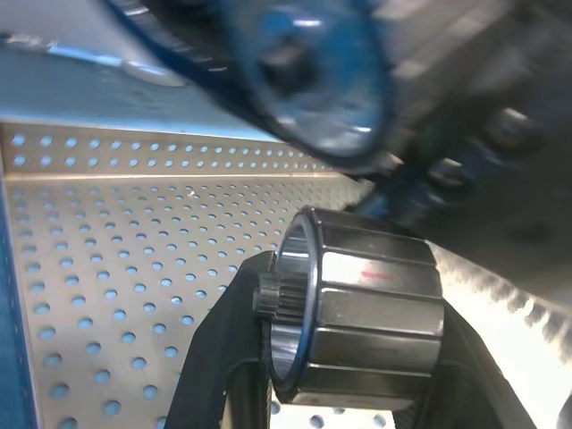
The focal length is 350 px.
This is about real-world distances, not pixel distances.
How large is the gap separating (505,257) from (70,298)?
0.18 meters

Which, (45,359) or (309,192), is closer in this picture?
(45,359)

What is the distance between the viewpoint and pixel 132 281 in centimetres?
19.3

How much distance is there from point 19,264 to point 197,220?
11.3 cm

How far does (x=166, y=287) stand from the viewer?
198 mm

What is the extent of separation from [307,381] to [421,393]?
2.2 centimetres

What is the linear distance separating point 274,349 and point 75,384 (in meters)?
0.12

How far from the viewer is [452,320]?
70 millimetres

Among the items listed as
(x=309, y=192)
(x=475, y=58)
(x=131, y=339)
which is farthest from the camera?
(x=309, y=192)

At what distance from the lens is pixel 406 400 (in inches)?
2.54

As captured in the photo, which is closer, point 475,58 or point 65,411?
point 475,58

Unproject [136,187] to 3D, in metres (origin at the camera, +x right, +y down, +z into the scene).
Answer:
(-0.115, -0.023, 0.272)

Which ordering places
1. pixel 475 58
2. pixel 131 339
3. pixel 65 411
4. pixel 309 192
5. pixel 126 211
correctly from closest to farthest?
pixel 475 58, pixel 65 411, pixel 131 339, pixel 126 211, pixel 309 192

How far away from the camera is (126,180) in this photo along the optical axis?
10.88 inches

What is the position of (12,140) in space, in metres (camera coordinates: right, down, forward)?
(-0.177, -0.050, 0.226)

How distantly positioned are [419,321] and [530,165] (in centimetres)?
3.2

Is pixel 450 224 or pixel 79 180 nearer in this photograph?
pixel 450 224

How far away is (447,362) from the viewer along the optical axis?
62mm

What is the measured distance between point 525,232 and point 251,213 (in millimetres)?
249

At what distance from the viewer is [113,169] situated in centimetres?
27.1

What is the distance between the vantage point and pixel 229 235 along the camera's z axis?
26.0 centimetres

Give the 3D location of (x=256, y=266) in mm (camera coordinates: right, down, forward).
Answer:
(-7, 12, 84)

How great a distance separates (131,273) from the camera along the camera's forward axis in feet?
0.65
